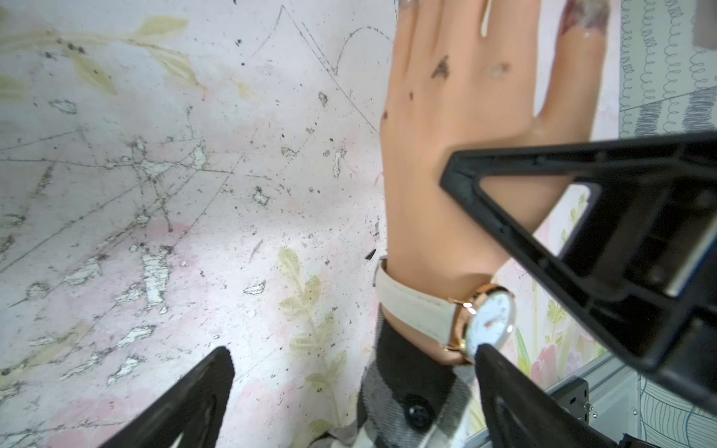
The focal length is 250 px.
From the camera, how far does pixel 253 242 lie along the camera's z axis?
18.3cm

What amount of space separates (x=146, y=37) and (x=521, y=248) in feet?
0.752

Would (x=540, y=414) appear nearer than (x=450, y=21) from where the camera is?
Yes

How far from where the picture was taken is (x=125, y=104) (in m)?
0.151

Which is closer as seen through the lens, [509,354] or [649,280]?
[649,280]

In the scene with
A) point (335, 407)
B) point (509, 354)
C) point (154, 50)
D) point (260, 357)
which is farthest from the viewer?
point (509, 354)

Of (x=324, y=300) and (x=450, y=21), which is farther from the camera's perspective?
(x=324, y=300)

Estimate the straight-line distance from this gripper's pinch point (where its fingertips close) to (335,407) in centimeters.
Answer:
15.8

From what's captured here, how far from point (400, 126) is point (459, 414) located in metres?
0.131

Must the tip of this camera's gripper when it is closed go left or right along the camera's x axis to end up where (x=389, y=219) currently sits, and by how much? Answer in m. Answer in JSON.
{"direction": "right", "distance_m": 0.019}

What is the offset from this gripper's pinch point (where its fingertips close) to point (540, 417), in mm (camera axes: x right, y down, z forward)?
(48, -3, -32)

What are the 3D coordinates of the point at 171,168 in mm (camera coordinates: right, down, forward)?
(-117, -30, 161)

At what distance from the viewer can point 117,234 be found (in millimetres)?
151

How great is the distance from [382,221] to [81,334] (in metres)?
0.212

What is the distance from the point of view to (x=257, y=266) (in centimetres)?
18.5

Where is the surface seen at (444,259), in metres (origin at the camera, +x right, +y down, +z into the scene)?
(0.042, 0.018, 0.115)

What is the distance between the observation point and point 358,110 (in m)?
0.216

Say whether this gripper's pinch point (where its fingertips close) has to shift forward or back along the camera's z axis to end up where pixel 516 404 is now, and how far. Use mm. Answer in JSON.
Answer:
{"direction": "back", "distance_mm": 22}

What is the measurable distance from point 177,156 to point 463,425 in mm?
215

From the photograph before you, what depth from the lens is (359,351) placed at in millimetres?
224

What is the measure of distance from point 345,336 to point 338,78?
204mm

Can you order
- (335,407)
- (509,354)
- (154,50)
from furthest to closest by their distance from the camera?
(509,354)
(335,407)
(154,50)

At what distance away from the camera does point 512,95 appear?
0.100 meters

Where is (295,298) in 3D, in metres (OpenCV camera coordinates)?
(-0.045, 0.059, 0.198)

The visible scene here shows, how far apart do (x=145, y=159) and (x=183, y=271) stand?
2.77 inches

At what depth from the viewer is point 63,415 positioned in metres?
0.143

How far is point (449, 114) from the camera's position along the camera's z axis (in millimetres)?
107
